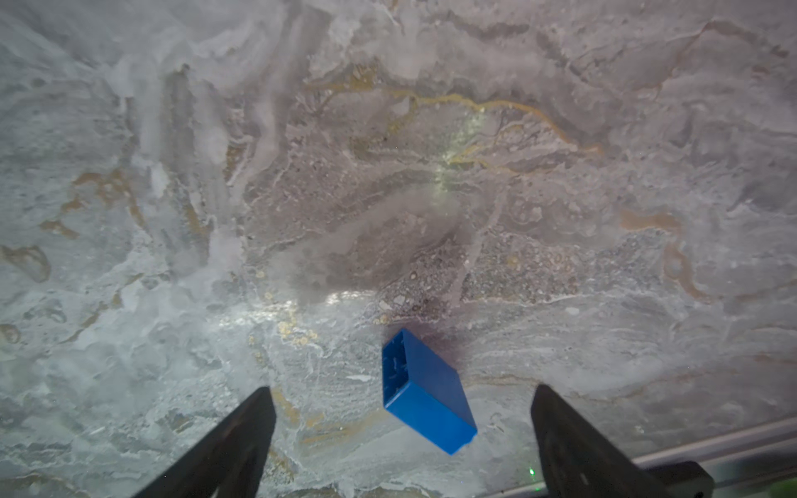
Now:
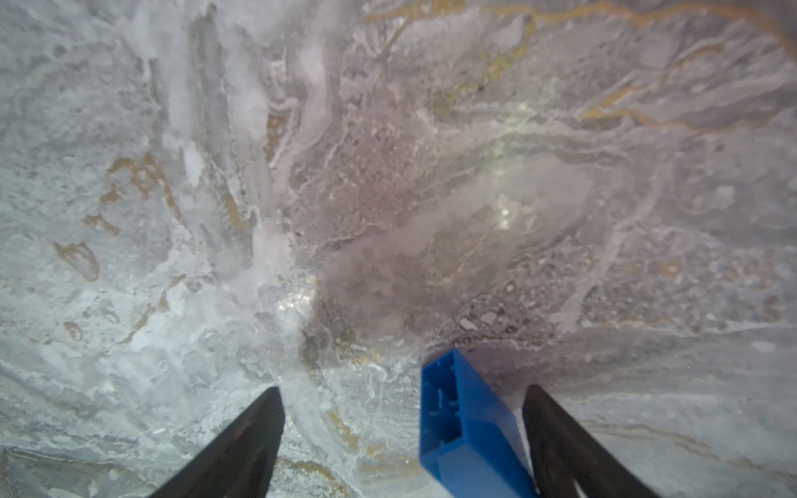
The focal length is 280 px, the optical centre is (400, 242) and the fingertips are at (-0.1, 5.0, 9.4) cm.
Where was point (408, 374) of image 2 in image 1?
[340, 350]
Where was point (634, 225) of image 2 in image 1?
[488, 231]
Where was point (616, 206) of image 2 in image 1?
[476, 219]
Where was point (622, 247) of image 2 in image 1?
[482, 246]
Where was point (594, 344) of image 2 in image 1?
[472, 315]
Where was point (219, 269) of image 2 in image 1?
[176, 268]
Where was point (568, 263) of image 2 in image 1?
[450, 258]
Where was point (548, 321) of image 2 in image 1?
[440, 300]
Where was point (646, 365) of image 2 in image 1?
[507, 329]
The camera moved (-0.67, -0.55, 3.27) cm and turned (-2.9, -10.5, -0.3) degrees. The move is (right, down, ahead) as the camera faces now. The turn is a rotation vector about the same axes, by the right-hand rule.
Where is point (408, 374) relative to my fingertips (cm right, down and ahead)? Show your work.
Match in image 1: (340, 350)
Lens distortion: small
Corrected for the turn = (340, 350) rotated by (2.9, 10.5, 0.3) degrees = (392, 332)
Disparity in y = 332 − 374 = -42 px
Pixels from centre = 332 − 242 = 90 px
Depth = (focal length × move down − pixels from centre × move ahead) ÷ disparity = (280 × (-0.55) − 90 × 3.27) ÷ (-42) = (-154 − 294.3) ÷ (-42) = -448.3 ÷ (-42) = 10.7 cm
Right of the camera ≈ 0.3 cm
Down from the camera ≈ 4.7 cm
From the fingertips = (right, down, depth) − fingertips = (0.3, 4.7, 10.7) − (-0.1, 5.0, 9.4) = (0.4, -0.3, 1.3) cm
Would closing now pinch that exact spot? maybe
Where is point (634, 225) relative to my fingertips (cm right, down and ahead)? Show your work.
Match in image 1: (488, 231)
Lens distortion: small
Corrected for the turn = (488, 231) rotated by (2.9, 10.5, 0.3) degrees = (549, 216)
Disparity in x = 549 − 634 = -85 px
Pixels from centre = 549 − 400 = 149 px
Depth = (focal length × move right − pixels from centre × move ahead) ÷ disparity = (280 × (-0.67) − 149 × 3.27) ÷ (-85) = (-187.6 − 487.23) ÷ (-85) = -674.83 ÷ (-85) = 7.9 cm
Right of the camera = (x − centre x) × depth ÷ focal length = (634 − 400) × 7.9 ÷ 280 = 6.6 cm
Down from the camera = (y − centre y) × depth ÷ focal length = (225 − 242) × 7.9 ÷ 280 = -0.5 cm
From the fingertips = (right, down, depth) − fingertips = (6.6, -0.5, 7.9) − (-0.1, 5.0, 9.4) = (6.7, -5.5, -1.5) cm
Would closing now pinch that exact spot? no
